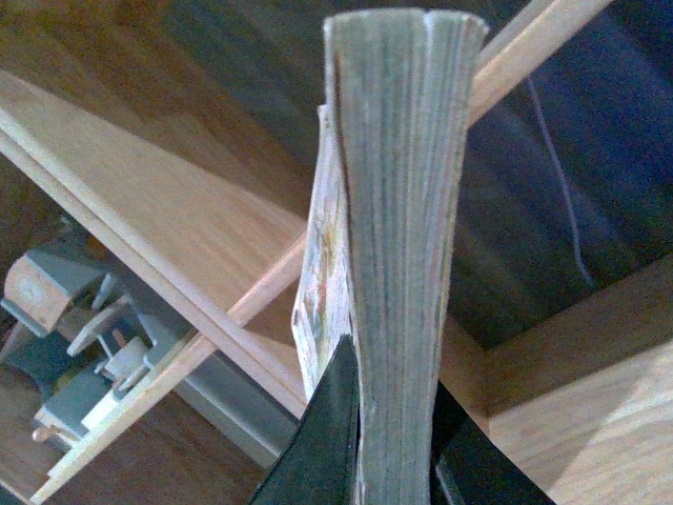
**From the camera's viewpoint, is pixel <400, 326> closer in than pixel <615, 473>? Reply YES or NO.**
YES.

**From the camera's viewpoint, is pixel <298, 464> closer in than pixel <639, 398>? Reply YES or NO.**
YES.

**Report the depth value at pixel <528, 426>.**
19.1 inches.

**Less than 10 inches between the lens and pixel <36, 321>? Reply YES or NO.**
NO.

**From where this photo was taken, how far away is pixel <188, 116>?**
18.4 inches.

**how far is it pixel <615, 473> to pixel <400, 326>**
16.8 inches.

